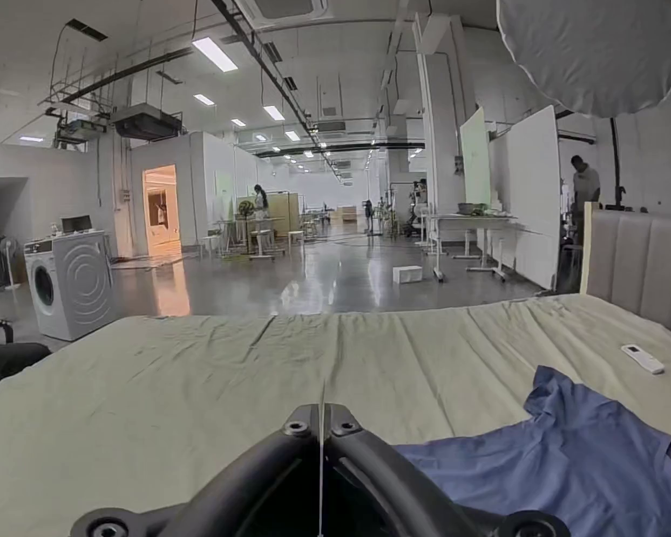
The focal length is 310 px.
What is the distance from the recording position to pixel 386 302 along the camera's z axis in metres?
2.820

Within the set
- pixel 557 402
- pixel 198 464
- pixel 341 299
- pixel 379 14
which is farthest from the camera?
pixel 379 14

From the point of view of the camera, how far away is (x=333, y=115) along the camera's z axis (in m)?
7.845

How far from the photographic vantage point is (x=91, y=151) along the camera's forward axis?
5.620 metres

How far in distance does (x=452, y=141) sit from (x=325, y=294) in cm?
429.0

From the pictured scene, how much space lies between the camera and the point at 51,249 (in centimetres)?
168.9

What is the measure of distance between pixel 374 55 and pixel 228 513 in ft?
25.691

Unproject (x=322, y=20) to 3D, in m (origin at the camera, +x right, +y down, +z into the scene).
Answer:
(-0.206, -5.068, 4.957)

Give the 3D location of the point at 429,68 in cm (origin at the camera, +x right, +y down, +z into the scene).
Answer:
(195.5, -405.8, 526.2)

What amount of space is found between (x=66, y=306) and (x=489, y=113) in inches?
304.88

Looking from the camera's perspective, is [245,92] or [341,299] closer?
[341,299]

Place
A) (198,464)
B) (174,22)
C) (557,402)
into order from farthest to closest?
(174,22) > (557,402) > (198,464)

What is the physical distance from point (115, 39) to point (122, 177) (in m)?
3.511

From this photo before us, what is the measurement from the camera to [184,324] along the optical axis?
3.301 ft

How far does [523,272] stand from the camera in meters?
3.112

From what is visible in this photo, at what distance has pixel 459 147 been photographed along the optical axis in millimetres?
5489

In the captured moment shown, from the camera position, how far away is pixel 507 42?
0.950 m

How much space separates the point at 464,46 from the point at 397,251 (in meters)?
4.753

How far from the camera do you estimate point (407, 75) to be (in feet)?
20.321

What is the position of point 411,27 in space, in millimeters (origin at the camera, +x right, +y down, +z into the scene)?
(1630, -4995, 5005)

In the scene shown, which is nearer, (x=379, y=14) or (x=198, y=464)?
(x=198, y=464)

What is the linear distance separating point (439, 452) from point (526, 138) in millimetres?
3487

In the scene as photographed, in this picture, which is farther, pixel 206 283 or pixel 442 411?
pixel 206 283
